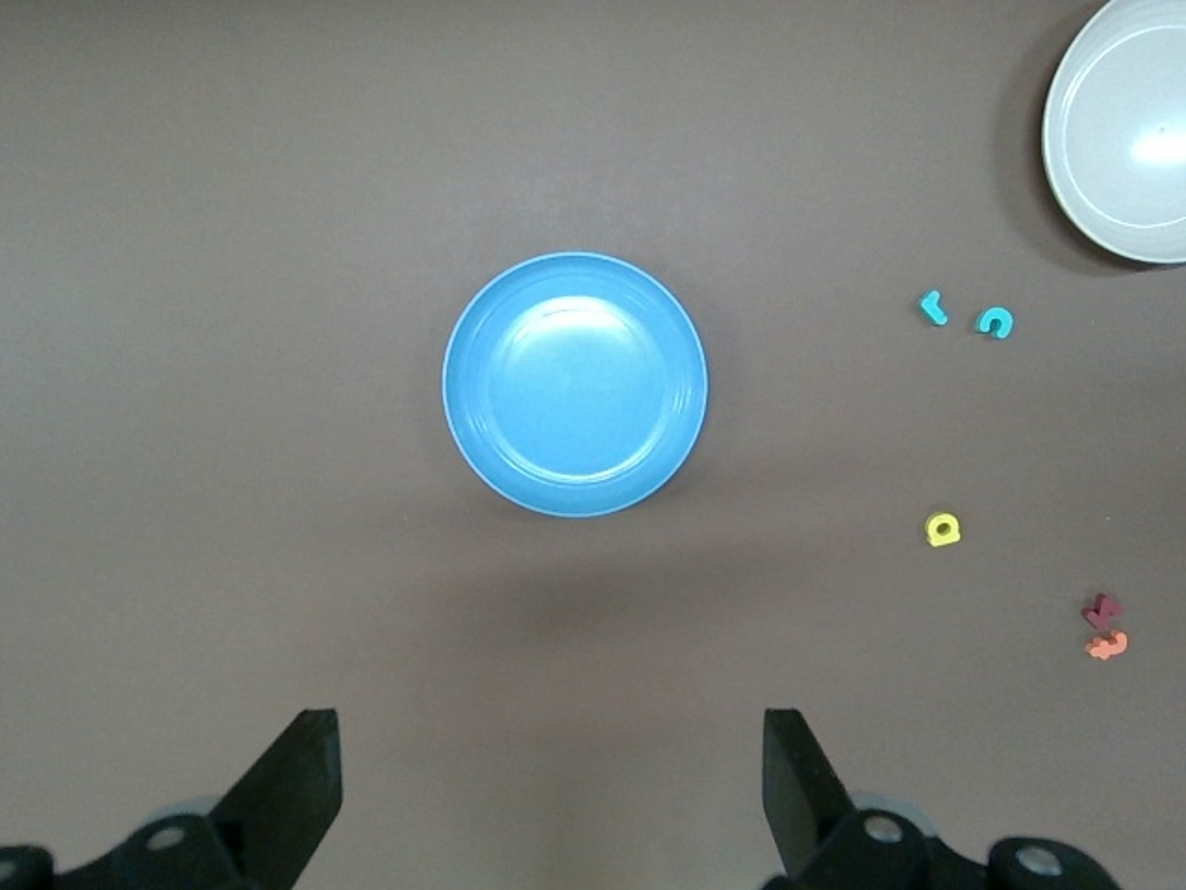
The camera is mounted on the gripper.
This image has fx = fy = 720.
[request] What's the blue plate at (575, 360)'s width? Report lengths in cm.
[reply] 19.9 cm
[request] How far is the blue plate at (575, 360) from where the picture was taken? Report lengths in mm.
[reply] 553 mm
